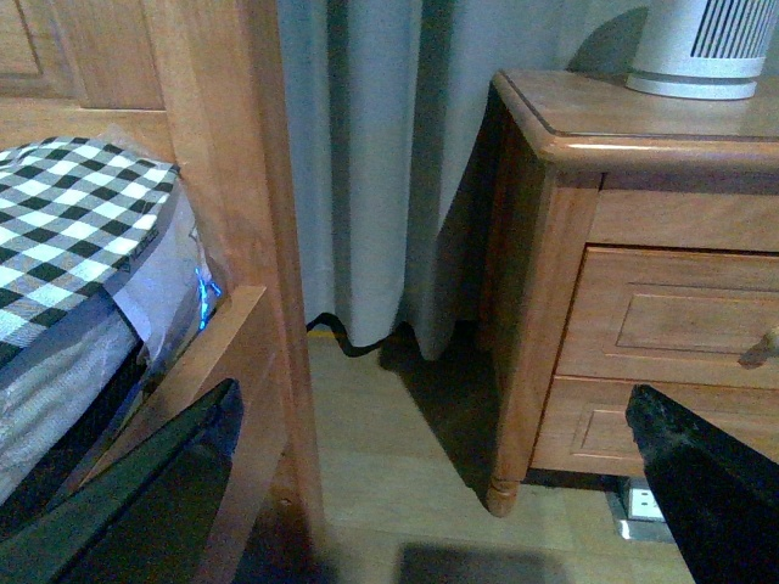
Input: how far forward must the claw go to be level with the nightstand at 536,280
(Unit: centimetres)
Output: The nightstand at 536,280: 30.0 cm.
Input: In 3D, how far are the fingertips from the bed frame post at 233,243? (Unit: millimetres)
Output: Around 271 mm to the bed frame post at 233,243.
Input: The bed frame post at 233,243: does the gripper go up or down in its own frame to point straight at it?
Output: In gripper coordinates, the vertical direction toward the bed frame post at 233,243 is down.
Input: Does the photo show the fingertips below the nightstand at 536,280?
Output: Yes.
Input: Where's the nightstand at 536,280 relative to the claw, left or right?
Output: The nightstand at 536,280? right.
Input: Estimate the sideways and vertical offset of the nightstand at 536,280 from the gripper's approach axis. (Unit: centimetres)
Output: The in-plane displacement from the gripper axis to the nightstand at 536,280 amounts to 12.1 cm to the right and 13.0 cm down.
